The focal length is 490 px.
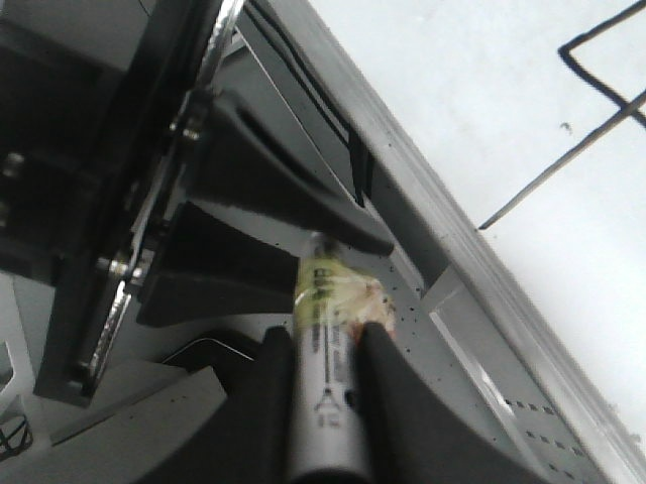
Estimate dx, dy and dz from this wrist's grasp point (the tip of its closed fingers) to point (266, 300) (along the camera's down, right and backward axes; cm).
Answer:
(-1.0, -1.9, -3.7)

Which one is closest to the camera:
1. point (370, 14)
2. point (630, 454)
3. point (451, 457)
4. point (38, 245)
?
point (451, 457)

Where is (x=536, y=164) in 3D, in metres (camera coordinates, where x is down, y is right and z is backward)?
(-0.027, 0.086, -0.204)

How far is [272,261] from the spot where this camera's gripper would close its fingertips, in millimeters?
53

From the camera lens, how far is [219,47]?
0.471ft

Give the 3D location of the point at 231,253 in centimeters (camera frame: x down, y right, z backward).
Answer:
(0.7, -3.0, -15.5)

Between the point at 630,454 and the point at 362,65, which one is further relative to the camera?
the point at 362,65

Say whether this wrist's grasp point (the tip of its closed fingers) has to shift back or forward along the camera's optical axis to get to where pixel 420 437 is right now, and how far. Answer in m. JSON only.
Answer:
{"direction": "back", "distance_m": 0.046}

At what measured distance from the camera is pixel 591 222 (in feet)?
0.638

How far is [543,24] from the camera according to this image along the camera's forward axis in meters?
0.193

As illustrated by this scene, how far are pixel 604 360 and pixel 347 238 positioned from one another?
12.7cm

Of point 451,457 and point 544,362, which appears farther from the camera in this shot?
point 544,362

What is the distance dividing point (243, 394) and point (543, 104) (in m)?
0.171

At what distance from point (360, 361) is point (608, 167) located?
5.60 inches

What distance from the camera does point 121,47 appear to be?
0.127m

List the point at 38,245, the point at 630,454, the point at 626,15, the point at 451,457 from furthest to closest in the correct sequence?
the point at 630,454 > the point at 626,15 > the point at 38,245 > the point at 451,457

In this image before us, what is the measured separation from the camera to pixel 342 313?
114 millimetres

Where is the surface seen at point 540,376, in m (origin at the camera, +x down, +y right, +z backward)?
(0.062, 0.091, -0.212)

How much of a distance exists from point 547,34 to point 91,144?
6.66 inches

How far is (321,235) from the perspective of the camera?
5.96 inches

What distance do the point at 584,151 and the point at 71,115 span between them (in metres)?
0.176

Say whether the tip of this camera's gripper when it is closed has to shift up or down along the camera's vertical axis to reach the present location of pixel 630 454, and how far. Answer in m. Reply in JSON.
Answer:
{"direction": "down", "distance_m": 0.057}

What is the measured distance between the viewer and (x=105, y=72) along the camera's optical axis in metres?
0.120

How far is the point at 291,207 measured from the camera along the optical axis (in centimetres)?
14.1

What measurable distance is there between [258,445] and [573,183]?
17.3 cm

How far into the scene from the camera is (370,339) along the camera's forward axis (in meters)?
0.104
